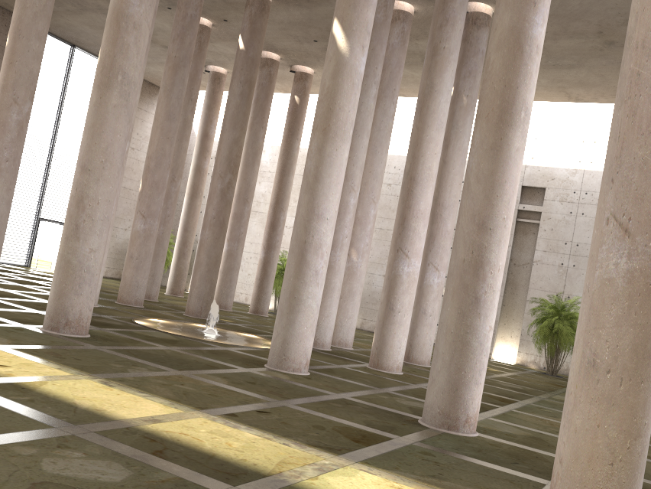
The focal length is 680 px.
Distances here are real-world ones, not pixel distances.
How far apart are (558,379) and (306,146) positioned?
1662 centimetres

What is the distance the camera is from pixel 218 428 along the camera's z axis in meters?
7.30

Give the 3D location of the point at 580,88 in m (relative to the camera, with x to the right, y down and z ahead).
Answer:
(9.30, -5.69, 24.97)

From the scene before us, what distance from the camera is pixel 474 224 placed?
9.90 m

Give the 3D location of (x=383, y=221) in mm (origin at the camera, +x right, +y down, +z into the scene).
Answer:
(2692, -1056, 31320)

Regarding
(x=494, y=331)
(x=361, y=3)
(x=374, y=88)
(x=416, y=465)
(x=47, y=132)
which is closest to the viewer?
(x=416, y=465)

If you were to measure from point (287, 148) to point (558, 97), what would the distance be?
1084 centimetres

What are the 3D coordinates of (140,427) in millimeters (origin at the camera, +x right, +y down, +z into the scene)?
(-1848, 1821, 6711)

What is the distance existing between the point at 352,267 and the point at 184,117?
9230 millimetres

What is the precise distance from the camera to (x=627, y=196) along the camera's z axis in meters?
6.49

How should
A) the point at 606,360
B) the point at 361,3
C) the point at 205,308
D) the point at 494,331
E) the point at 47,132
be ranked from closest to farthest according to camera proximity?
the point at 606,360
the point at 361,3
the point at 205,308
the point at 494,331
the point at 47,132

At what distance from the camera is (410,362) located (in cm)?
1914

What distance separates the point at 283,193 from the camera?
92.2 feet

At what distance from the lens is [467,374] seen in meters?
9.71

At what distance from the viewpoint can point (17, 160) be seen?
15.2m

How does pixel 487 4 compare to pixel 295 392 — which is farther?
pixel 487 4

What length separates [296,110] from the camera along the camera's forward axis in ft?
92.7

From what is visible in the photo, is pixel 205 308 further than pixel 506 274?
No

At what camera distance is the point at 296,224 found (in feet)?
42.5

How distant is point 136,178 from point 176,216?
302cm

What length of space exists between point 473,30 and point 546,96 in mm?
8128

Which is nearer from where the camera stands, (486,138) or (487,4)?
(486,138)

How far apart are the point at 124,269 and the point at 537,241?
1663cm
